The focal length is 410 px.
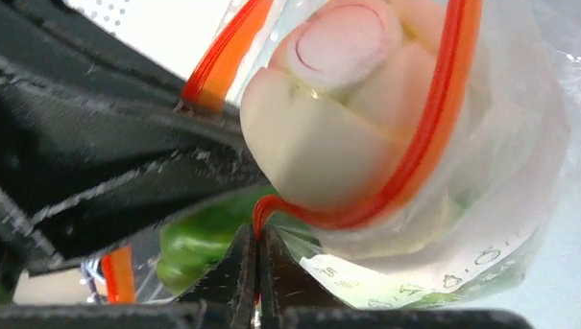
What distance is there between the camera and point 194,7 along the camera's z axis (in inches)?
18.23

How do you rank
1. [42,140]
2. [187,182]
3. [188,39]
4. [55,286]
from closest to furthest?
[42,140] → [187,182] → [188,39] → [55,286]

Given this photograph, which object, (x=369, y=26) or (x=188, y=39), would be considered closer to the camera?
(x=369, y=26)

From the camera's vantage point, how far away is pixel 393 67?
11.1cm

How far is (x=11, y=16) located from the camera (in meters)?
0.087

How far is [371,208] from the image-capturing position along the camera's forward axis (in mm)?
117

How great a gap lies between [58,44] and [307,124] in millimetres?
64

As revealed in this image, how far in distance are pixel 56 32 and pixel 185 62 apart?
15.11 inches

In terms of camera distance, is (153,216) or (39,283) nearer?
(153,216)

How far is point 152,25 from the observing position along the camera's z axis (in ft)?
1.620

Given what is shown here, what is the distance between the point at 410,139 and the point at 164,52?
0.431m

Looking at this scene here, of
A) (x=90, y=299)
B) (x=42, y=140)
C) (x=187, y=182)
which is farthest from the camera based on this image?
(x=90, y=299)

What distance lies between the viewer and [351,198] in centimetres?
11.7

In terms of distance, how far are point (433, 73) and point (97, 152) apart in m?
0.094

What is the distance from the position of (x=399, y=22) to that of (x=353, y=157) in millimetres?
38

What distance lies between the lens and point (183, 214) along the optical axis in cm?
12.9

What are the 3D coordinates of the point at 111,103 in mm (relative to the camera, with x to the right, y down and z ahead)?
(-44, -15, 99)

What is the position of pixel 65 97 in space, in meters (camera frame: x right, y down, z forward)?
(-0.054, -0.016, 0.096)

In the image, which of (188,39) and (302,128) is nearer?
(302,128)

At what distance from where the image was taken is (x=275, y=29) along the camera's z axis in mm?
410

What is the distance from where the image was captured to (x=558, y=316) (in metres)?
0.294

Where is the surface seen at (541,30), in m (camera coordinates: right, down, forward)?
(0.175, -0.094, 0.306)

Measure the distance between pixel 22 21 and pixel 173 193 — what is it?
0.200ft
